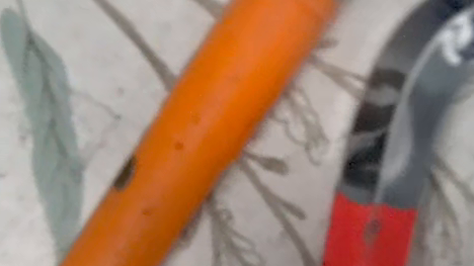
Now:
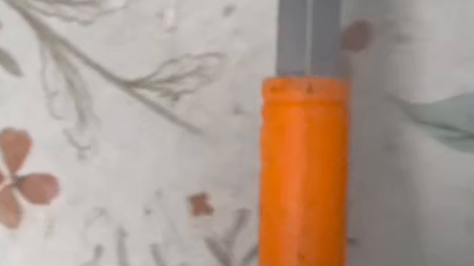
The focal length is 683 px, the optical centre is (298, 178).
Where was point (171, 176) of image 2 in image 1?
out of view
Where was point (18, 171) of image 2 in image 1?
out of view
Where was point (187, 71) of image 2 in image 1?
out of view
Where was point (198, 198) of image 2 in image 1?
out of view
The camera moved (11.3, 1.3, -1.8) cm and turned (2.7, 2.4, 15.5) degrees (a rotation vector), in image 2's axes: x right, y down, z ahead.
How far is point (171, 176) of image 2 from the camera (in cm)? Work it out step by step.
In image 1: out of view, so can't triangulate
Depth by eye ≈ 10.8 cm
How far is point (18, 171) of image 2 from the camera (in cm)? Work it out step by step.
In image 1: out of view, so can't triangulate
Depth by eye ≈ 10.9 cm
